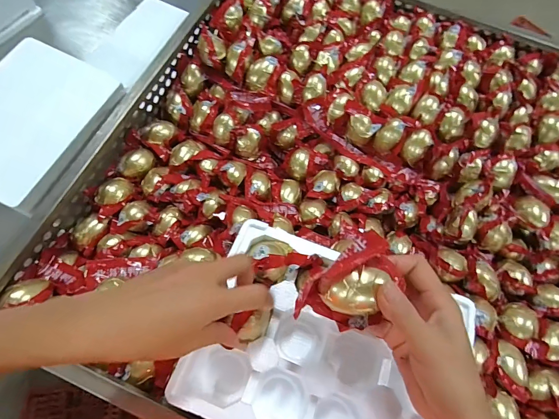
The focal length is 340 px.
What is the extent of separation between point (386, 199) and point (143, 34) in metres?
0.644

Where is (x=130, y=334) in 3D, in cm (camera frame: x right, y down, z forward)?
(-10.5, 8.8, 23.9)

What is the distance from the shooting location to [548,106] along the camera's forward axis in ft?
2.006

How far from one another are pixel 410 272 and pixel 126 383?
344 mm

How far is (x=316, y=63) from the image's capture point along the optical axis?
0.603 metres

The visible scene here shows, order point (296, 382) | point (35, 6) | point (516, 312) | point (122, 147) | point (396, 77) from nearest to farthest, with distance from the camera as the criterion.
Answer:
point (296, 382) < point (516, 312) < point (122, 147) < point (396, 77) < point (35, 6)

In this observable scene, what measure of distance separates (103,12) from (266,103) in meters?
0.728

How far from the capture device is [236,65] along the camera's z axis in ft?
1.947

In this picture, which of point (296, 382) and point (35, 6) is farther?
point (35, 6)

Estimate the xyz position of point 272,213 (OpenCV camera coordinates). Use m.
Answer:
(-0.010, 0.006, 0.513)

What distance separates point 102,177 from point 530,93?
0.762 metres

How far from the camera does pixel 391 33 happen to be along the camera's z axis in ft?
2.061

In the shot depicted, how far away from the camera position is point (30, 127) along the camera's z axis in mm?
642

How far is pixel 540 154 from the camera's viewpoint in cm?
57.3

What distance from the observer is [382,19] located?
2.130ft

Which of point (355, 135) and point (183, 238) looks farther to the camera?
point (355, 135)

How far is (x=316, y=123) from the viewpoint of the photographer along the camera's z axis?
59.8 centimetres

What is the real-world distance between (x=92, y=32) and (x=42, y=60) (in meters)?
0.381

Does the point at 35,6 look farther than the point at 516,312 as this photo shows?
Yes

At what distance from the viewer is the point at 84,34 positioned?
2.983ft

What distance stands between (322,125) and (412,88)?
16.6cm

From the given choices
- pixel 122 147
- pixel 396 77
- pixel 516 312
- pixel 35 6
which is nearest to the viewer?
pixel 516 312

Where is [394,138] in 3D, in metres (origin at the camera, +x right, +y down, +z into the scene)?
(0.195, -0.121, 0.572)
